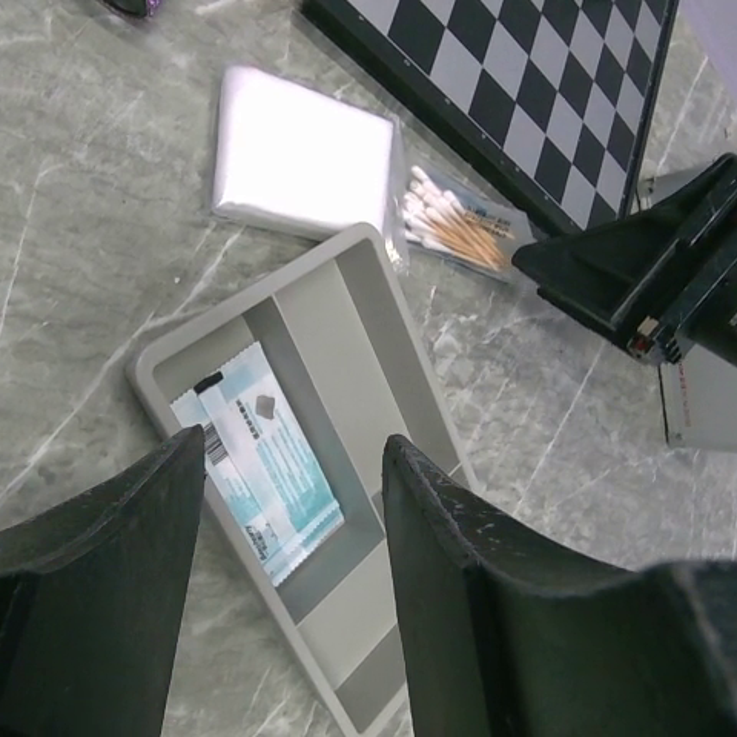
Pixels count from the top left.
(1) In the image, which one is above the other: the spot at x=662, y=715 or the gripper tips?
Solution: the gripper tips
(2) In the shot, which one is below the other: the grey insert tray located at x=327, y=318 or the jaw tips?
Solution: the jaw tips
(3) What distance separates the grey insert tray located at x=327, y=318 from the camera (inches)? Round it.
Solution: 13 inches
